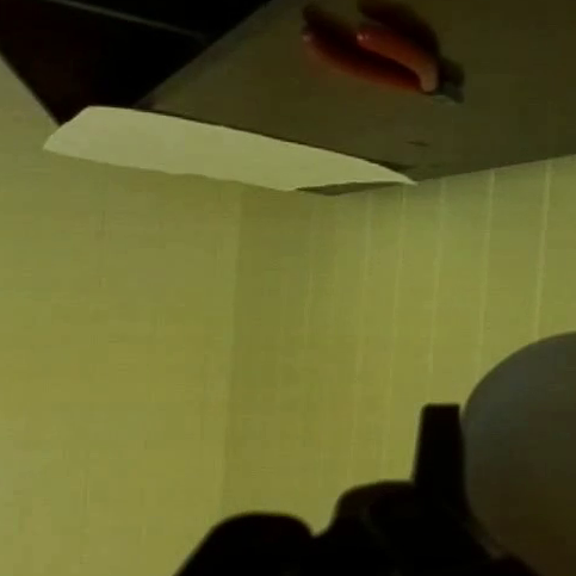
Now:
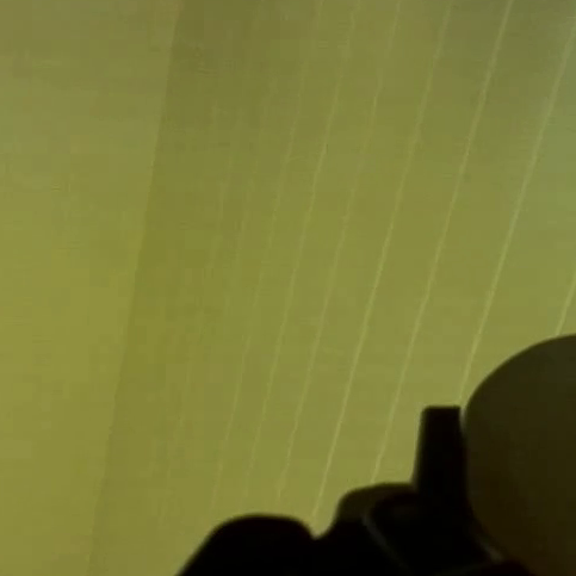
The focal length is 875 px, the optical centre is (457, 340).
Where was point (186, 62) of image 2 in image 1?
[245, 362]
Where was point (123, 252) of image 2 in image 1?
hidden
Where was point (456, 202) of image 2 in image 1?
hidden
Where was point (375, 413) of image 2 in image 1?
out of view
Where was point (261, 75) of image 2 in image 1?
[318, 351]
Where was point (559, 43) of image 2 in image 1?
out of view
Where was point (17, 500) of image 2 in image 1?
out of view
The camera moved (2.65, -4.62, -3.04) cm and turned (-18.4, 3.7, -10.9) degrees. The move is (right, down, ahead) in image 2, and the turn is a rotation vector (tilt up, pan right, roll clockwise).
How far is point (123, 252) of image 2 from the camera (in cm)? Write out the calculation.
Same point in image 1: hidden, so can't triangulate
Depth by eye: about 134.9 cm
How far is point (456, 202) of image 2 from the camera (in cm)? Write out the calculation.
Same point in image 1: hidden, so can't triangulate
Depth by eye: about 71.2 cm
